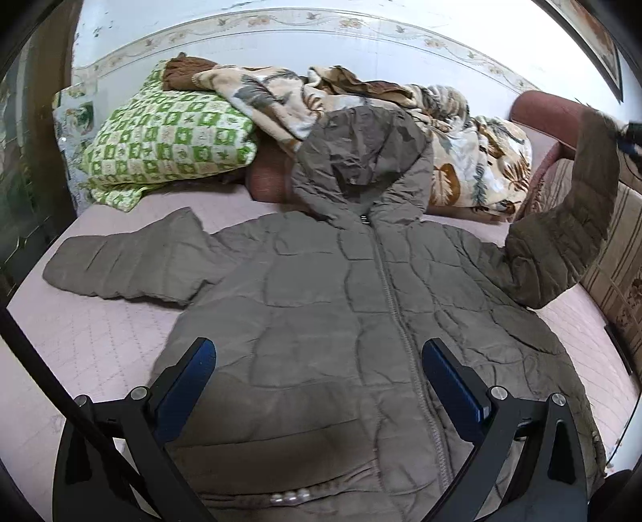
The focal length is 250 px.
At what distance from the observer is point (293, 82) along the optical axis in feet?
1.701

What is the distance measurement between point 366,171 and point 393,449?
449mm

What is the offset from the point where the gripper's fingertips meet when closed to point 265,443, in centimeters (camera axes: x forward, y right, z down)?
(1.4, -3.9, 9.3)

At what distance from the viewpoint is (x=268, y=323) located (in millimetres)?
241

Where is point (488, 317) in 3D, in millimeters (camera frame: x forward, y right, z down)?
(271, 227, 66)

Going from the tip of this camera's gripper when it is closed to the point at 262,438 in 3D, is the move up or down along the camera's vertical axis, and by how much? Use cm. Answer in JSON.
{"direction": "down", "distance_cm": 9.1}

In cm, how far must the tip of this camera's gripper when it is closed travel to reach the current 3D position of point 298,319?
12.1

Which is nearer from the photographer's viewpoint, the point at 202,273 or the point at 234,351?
the point at 234,351

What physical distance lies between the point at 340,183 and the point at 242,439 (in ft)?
1.439

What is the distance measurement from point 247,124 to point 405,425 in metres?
0.538

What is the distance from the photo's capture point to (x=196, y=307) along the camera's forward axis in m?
0.247

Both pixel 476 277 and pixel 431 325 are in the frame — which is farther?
pixel 476 277

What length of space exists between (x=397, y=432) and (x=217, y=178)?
61.9 centimetres

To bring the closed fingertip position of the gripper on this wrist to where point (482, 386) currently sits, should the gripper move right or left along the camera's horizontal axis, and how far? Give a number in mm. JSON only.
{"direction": "right", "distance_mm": 59}

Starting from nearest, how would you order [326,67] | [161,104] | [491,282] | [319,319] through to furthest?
1. [319,319]
2. [491,282]
3. [161,104]
4. [326,67]

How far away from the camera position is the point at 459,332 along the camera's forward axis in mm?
251

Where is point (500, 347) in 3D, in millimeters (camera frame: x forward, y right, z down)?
(226, 216, 95)

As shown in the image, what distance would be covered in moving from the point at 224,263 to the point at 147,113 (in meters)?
0.472

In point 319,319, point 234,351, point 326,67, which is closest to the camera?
point 234,351

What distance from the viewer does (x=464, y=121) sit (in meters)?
0.600

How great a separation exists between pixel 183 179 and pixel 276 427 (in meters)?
0.555

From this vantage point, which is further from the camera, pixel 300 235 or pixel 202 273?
pixel 300 235

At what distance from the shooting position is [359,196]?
0.488 meters

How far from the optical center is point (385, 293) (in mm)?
301

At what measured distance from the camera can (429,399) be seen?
0.184 meters

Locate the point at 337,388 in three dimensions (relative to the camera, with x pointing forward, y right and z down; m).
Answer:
(0.190, 0.015, 0.100)

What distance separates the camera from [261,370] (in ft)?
0.644
